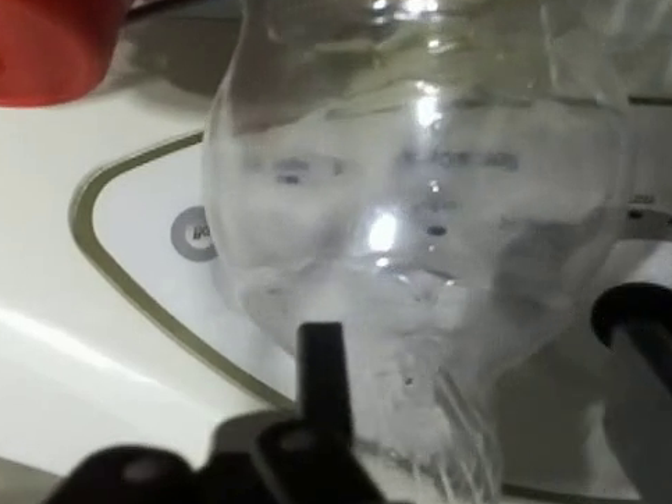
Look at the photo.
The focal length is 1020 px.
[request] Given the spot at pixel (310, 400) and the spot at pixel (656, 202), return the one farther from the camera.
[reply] The spot at pixel (656, 202)
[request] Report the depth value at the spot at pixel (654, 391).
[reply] 0.150 meters
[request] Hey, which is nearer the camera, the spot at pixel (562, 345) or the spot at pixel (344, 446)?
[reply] The spot at pixel (344, 446)
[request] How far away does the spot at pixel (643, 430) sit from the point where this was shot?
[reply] 0.155 meters
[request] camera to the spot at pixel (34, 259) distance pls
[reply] 0.316 meters
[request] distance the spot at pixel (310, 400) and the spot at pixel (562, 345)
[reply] 0.211 meters
